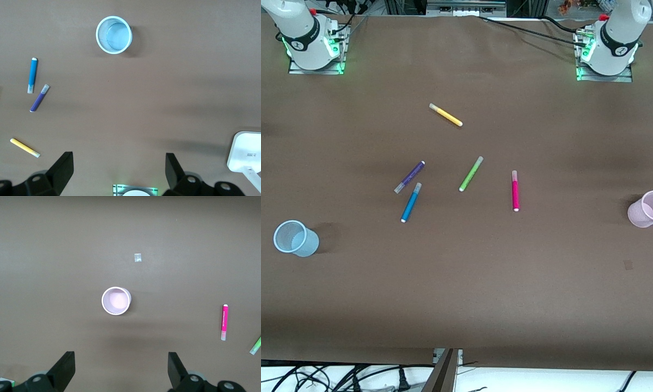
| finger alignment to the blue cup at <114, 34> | 3.7 cm to the left; 21.7 cm up |
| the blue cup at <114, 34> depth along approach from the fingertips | 34.7 cm |
